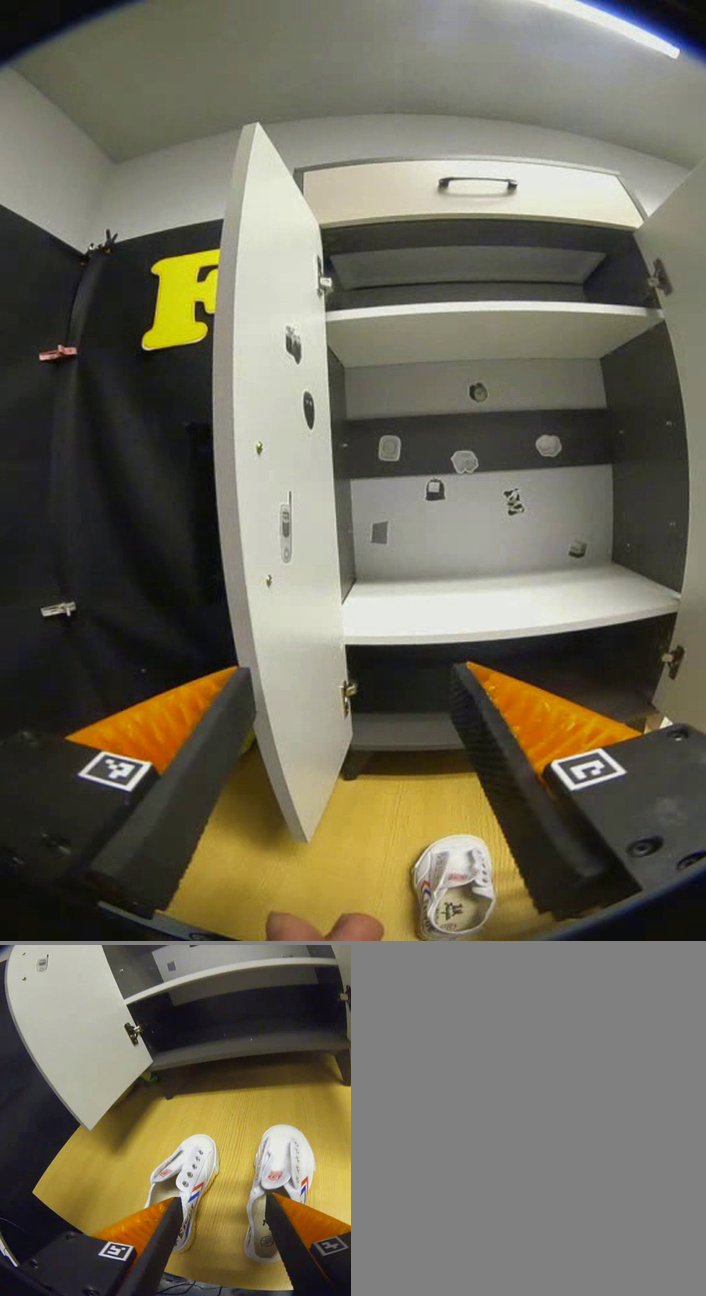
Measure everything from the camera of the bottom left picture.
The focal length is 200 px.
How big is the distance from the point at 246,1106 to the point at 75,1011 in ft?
1.332

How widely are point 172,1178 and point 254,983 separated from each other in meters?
0.633

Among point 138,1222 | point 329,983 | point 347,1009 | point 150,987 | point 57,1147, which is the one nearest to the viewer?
point 138,1222

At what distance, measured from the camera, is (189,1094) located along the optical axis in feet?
1.725

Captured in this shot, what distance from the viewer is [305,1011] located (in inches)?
16.73

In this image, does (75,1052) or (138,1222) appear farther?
(75,1052)

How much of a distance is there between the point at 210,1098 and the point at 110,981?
40.6 cm

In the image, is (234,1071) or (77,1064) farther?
(234,1071)

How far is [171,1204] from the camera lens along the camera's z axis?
5.36 inches

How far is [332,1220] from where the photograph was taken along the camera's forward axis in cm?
7.5

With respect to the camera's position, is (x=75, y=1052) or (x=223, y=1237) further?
(x=75, y=1052)

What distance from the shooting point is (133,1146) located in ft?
1.505

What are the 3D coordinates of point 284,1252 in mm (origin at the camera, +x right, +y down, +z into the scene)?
(56, 88, 77)

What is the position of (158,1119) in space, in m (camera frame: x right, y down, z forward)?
(-0.044, -0.001, 0.496)

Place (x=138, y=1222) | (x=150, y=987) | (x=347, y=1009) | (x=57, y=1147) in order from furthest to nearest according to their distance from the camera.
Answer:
(x=57, y=1147) > (x=150, y=987) > (x=347, y=1009) > (x=138, y=1222)

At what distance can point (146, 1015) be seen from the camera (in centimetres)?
45.4

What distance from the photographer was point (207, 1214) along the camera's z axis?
0.273 meters

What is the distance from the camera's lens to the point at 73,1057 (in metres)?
0.287

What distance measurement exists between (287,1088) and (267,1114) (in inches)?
3.98

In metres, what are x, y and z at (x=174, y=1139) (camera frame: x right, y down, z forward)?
(-0.002, 0.046, 0.421)

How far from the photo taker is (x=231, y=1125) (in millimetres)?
385

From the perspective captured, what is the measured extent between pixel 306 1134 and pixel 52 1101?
1.209 metres

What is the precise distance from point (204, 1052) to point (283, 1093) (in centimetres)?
20.8
